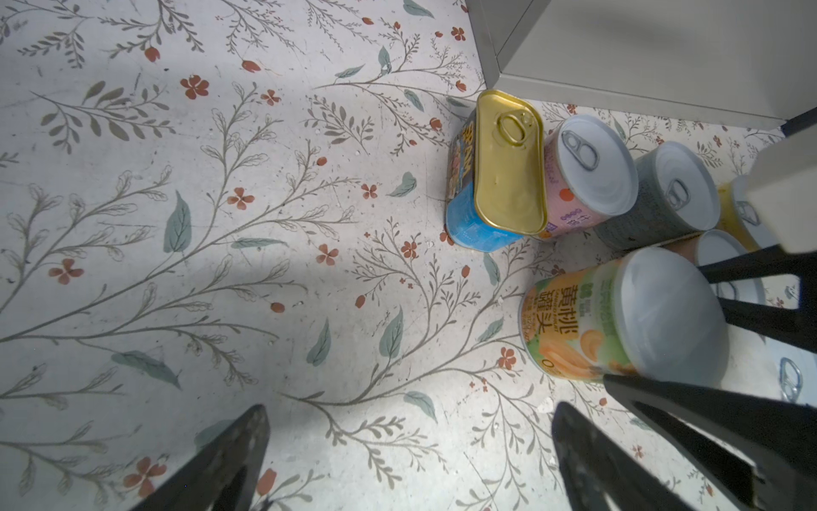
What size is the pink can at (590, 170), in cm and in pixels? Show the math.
Actual size ≈ 7.9 cm
Endpoints: (587, 228), (594, 117)
Apparent size = sqrt((594 - 587)^2 + (228 - 117)^2) = 111 px
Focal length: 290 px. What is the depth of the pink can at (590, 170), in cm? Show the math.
Depth = focal length * actual size / apparent size = 290 * 7.9 / 111 = 20.6 cm
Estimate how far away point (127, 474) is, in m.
0.14
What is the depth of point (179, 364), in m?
0.15
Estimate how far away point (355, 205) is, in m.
0.20
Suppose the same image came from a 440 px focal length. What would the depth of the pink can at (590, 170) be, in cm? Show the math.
Depth = focal length * actual size / apparent size = 440 * 7.9 / 111 = 31.3 cm
